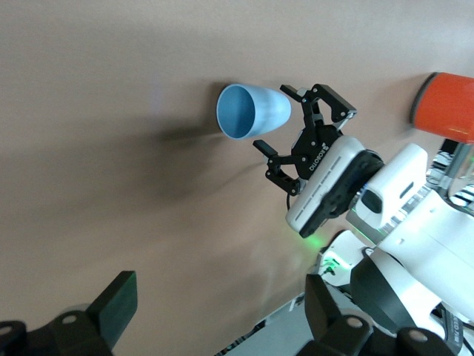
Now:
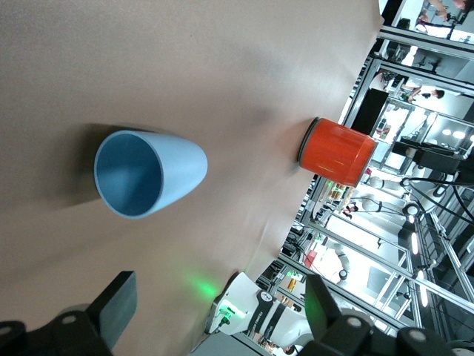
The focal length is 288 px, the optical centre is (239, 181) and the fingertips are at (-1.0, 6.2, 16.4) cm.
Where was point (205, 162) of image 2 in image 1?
[289, 108]
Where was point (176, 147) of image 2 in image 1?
[267, 95]
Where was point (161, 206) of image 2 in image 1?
[256, 132]
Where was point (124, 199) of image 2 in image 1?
[234, 131]
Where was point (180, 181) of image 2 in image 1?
[269, 118]
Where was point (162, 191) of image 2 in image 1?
[255, 121]
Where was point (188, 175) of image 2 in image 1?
[275, 115]
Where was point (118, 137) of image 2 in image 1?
[230, 89]
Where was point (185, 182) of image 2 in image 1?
[272, 119]
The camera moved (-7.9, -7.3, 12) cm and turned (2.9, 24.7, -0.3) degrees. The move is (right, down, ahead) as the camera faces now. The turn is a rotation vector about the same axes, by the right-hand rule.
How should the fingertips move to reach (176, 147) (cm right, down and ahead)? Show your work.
Match in image 1: (267, 95)
Lens distortion: small
Without the rotation = (267, 95) rotated by (-2.9, -24.7, 0.3) degrees = (140, 107)
Shift in y = 107 - 147 = -40 px
Pixels from centre = 107 - 181 = -74 px
Depth = (focal length · move down - pixels from centre · move ahead) / shift = (288 · (-7.3) - (-74) · 12) / (-40) = (-2102.4 - (-888)) / (-40) = -1214.4 / (-40) = 30.4 cm
Right of the camera = (x - centre x) · depth / focal length = (176 - 239) · 30.4 / 288 = -6.6 cm
Down from the camera = (y - centre y) · depth / focal length = (147 - 181) · 30.4 / 288 = -3.6 cm
Offset = (right, down, depth) - fingertips = (-6.6, -3.6, 30.4) - (-1.0, 6.2, 16.4) = (-5.6, -9.8, 14.0) cm
Between the fingers? no
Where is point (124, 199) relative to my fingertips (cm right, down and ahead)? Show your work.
Match in image 1: (234, 131)
Lens distortion: small
Without the rotation = (234, 131) rotated by (-2.9, -24.7, 0.3) degrees = (101, 141)
Shift in y = 141 - 199 = -58 px
Pixels from centre = 141 - 181 = -40 px
Depth = (focal length · move down - pixels from centre · move ahead) / shift = (288 · (-7.3) - (-40) · 12) / (-58) = (-2102.4 - (-480)) / (-58) = -1622.4 / (-58) = 28.0 cm
Right of the camera = (x - centre x) · depth / focal length = (124 - 239) · 28.0 / 288 = -11.2 cm
Down from the camera = (y - centre y) · depth / focal length = (199 - 181) · 28.0 / 288 = 1.8 cm
Offset = (right, down, depth) - fingertips = (-11.2, 1.8, 28.0) - (-1.0, 6.2, 16.4) = (-10.2, -4.4, 11.6) cm
Between the fingers? no
